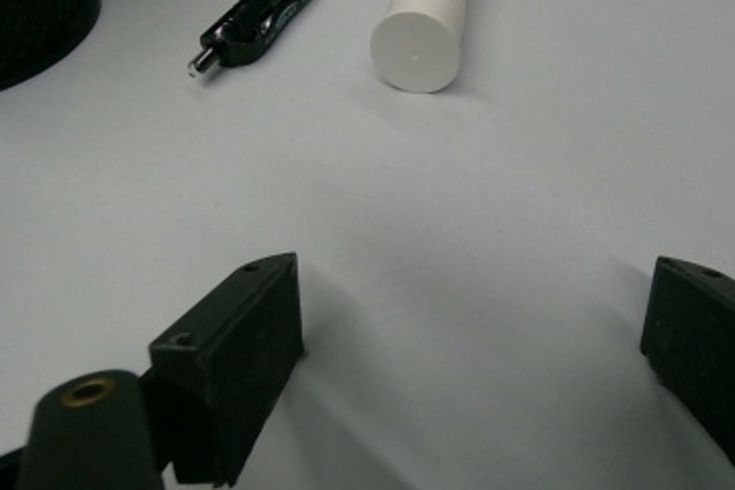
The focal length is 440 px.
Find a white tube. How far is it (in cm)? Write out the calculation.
Pixel: (419, 41)
Opposite edges: (370, 46), (460, 46)
Apparent size = 460 - 370 = 90 px
Real size ≈ 2.6 cm
Distance = focal length · real size / apparent size = 440 · 2.6 / 90 = 12.7 cm
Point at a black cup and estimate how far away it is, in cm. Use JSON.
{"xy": [35, 35], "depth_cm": 14.3}
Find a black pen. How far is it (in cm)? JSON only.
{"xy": [246, 33], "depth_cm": 14.4}
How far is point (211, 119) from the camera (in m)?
0.14
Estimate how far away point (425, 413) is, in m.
0.09
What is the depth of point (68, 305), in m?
0.10
